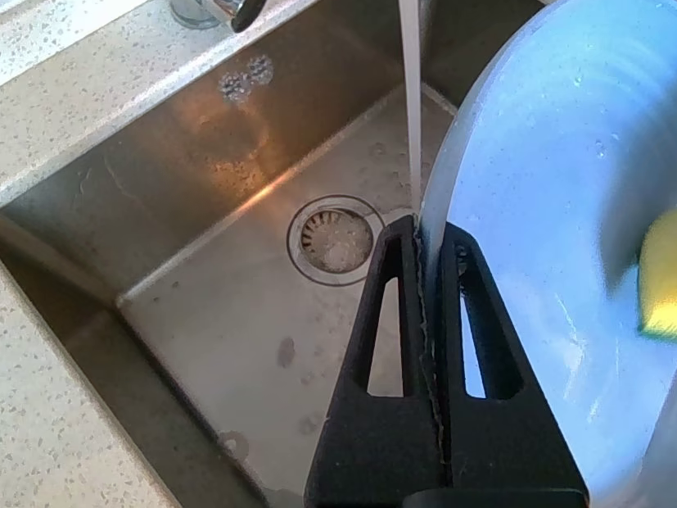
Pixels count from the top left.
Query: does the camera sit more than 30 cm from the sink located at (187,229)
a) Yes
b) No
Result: a
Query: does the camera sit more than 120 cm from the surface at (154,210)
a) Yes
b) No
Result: b
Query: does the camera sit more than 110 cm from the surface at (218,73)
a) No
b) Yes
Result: a
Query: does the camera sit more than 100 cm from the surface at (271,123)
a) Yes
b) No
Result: b
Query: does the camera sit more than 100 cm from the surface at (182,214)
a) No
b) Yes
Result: a
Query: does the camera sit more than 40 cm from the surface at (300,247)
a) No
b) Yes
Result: b
